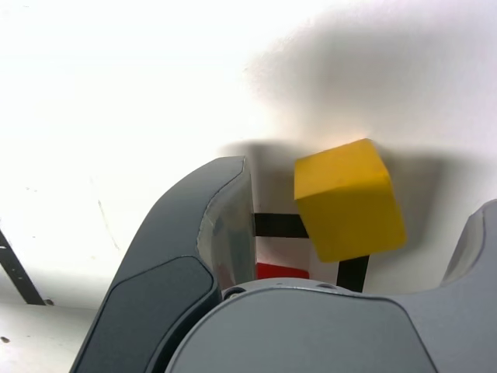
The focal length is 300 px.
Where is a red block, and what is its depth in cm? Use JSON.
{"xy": [266, 271], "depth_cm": 21.1}
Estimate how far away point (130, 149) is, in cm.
17.8
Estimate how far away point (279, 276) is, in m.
0.212
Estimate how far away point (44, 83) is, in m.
0.164
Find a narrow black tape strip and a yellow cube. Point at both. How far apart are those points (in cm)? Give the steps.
Narrow black tape strip: pixel (352, 270), depth: about 20.3 cm
Yellow cube: pixel (349, 210), depth: about 13.3 cm
Offset across the image: about 5.3 cm
Depth offset = 20.3 - 13.3 = 7.0 cm
Straight-line distance = sqrt(offset across the image^2 + depth offset^2) = sqrt(5.3^2 + 7.0^2) = 8.8 cm
